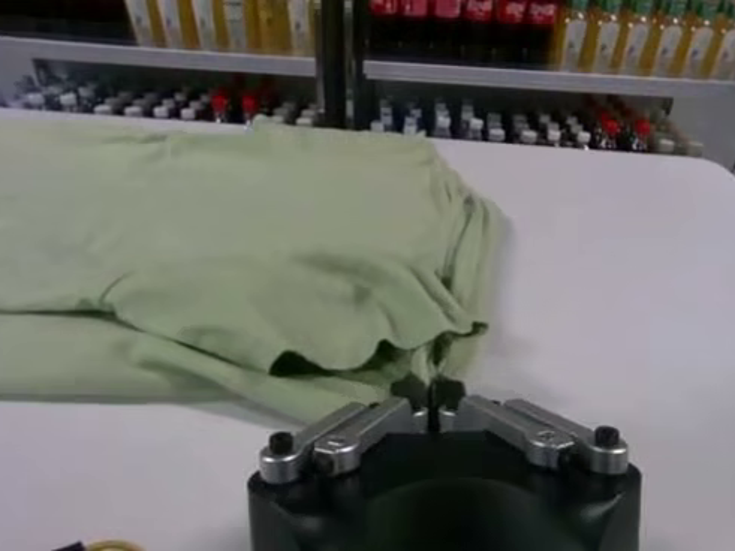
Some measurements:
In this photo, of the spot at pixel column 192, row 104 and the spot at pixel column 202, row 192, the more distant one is the spot at pixel column 192, row 104.
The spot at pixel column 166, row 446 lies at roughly 21.8 centimeters from the camera.
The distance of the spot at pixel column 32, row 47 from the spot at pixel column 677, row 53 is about 147.9 centimeters.
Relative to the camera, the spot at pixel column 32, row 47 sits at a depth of 121.6 centimeters.
